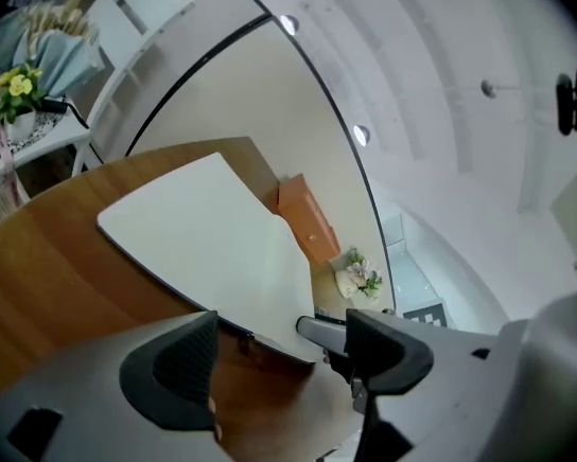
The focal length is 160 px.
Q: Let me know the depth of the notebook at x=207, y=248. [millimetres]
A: 127 millimetres.
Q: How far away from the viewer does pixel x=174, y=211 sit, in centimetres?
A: 11 centimetres.
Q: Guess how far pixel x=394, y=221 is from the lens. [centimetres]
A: 352 centimetres.
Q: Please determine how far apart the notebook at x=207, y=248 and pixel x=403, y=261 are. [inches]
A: 190 inches.
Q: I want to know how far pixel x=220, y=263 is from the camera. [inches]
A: 5 inches.
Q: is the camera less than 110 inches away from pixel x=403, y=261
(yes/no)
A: No.
